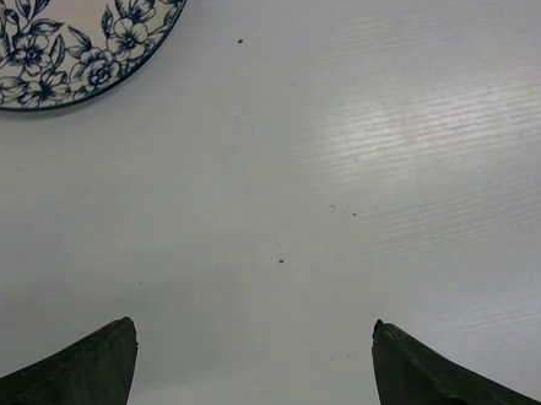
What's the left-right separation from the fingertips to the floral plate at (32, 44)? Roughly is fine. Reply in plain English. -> 14 centimeters left, approximately.
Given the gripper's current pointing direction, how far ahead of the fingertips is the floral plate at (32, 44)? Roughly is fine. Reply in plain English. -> The floral plate at (32, 44): 21 centimeters.
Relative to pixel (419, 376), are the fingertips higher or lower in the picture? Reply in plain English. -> The fingertips are higher in the picture.
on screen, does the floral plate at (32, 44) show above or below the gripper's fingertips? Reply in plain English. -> In the shot, the floral plate at (32, 44) is above the gripper's fingertips.
